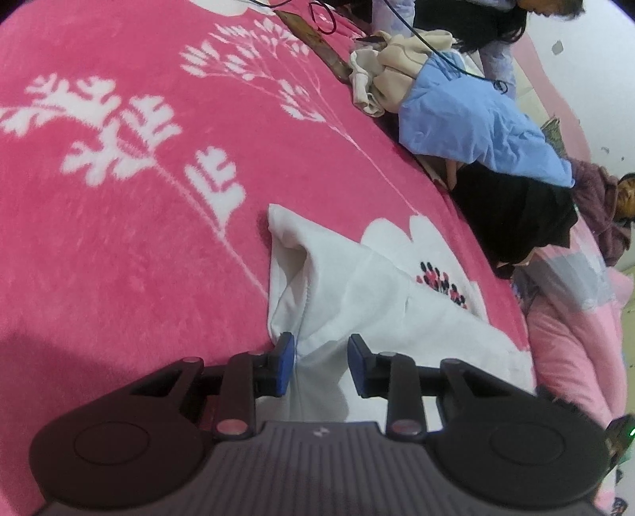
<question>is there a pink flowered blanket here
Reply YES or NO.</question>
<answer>YES.</answer>
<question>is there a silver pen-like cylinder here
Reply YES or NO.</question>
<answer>NO.</answer>
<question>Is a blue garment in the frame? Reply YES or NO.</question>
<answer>YES.</answer>
